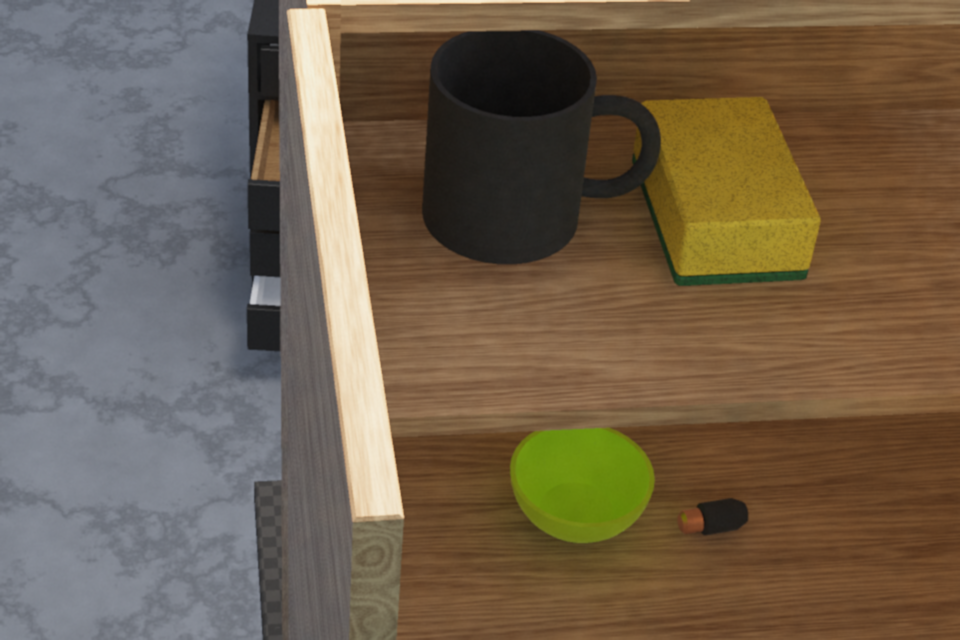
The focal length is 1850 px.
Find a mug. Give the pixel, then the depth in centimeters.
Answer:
[517, 162], 89.3 centimeters

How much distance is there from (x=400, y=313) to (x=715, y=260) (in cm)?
16.0

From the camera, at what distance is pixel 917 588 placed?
1.09m

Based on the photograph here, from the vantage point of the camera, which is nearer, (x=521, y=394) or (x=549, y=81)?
(x=521, y=394)

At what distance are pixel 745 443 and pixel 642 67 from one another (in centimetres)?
27.4

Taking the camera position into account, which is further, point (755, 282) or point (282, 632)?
point (282, 632)

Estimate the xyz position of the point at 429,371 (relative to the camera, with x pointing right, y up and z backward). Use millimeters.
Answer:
(-24, -24, -873)

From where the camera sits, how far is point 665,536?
1103mm

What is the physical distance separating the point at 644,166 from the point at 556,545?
0.27 m

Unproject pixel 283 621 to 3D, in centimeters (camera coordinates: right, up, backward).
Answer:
(-13.5, -20.7, -126.8)

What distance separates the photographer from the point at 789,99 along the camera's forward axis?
1.05 m

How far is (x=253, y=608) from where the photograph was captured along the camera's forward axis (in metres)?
2.48

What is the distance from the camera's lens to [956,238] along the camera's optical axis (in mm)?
977

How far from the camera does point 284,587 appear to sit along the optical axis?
1219mm

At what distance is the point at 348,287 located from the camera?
1.891ft

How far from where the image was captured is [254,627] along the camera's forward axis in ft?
8.07

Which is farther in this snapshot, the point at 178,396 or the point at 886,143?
the point at 178,396

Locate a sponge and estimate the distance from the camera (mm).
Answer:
[727,194], 925 mm

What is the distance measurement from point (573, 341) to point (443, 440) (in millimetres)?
271
